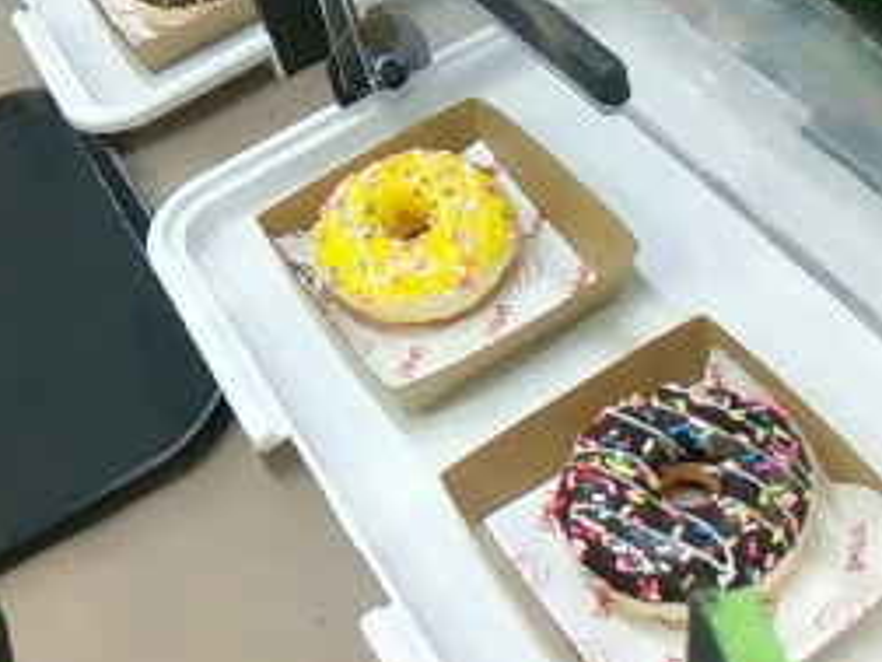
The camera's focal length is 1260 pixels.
- The donut seen at (418, 229) less wide than 40 mm?
- no
- Please report the distance between the lens and the donut seen at (418, 229).
- That's 585 mm.
